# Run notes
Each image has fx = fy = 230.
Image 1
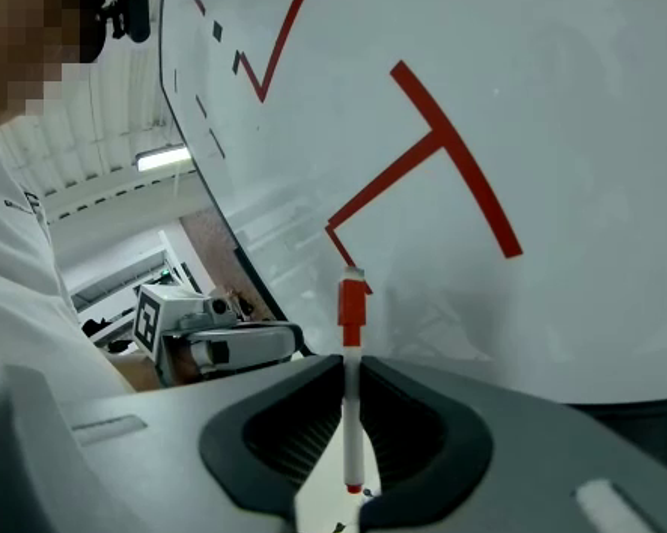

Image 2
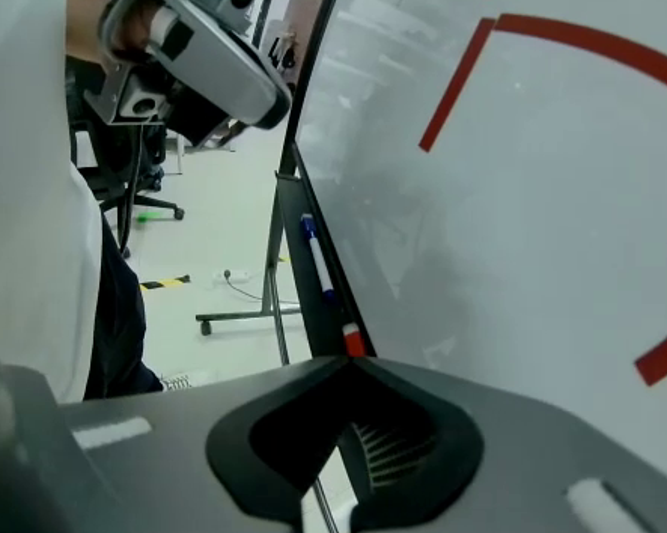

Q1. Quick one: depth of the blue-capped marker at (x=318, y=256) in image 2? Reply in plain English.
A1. Looks like 23 centimetres.

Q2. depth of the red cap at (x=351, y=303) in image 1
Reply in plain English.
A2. Roughly 13 centimetres.

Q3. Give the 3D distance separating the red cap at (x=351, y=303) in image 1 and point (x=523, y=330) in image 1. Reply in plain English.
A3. The distance is about 11 centimetres.

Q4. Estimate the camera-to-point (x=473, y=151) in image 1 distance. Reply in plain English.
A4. 9 centimetres, roughly.

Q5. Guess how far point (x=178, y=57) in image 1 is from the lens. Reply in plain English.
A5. 29 centimetres or so.

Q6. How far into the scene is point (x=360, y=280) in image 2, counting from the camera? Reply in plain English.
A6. 19 centimetres, roughly.

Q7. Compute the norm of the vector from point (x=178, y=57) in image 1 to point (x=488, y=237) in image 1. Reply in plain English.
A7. They're about 59 centimetres apart.

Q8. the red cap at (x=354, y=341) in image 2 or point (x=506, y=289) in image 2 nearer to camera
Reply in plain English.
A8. The closer one is point (x=506, y=289) in image 2.

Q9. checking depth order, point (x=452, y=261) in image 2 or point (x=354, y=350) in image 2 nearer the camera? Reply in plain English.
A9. Point (x=452, y=261) in image 2 is nearer the lens.

